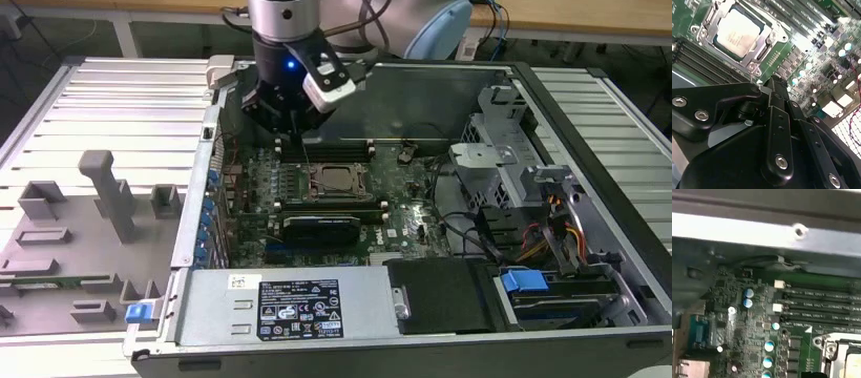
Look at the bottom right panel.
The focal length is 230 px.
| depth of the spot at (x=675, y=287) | 5 in |
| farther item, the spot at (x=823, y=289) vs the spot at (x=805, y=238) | the spot at (x=823, y=289) |
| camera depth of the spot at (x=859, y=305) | 8 in |
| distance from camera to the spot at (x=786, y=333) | 8 in |
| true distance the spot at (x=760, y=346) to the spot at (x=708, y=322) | 2 in |
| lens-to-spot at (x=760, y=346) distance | 8 in |
